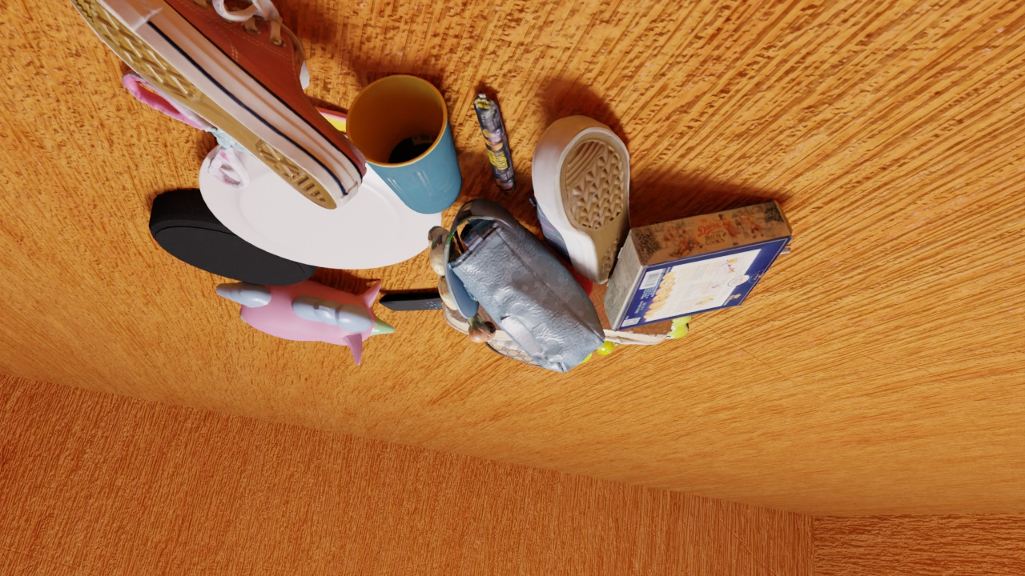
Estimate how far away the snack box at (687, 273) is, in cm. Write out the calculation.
Endpoints: (607, 282), (788, 244)
Actual span: about 17.7 cm
Span in the image = sqrt((788 - 607)^2 + (282 - 244)^2) = 185 px
Focal length: about 730 px
Depth = focal length * actual span / span in the image = 730 * 17.7 / 185 = 69.8 cm
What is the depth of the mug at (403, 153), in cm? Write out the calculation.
Endpoints: (415, 76), (415, 211)
Actual span: about 11.2 cm
Span in the image = 211 - 76 = 135 px
Depth = focal length * actual span / span in the image = 730 * 11.2 / 135 = 60.6 cm
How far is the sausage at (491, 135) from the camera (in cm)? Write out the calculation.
Endpoints: (482, 92), (510, 190)
Actual span: about 8.7 cm
Span in the image = sqrt((510 - 482)^2 + (190 - 92)^2) = 102 px
Depth = focal length * actual span / span in the image = 730 * 8.7 / 102 = 62.3 cm
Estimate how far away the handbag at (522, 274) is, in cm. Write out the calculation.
Endpoints: (447, 230), (588, 355)
Actual span: about 18.4 cm
Span in the image = sqrt((588 - 447)^2 + (355 - 230)^2) = 188 px
Depth = focal length * actual span / span in the image = 730 * 18.4 / 188 = 71.4 cm
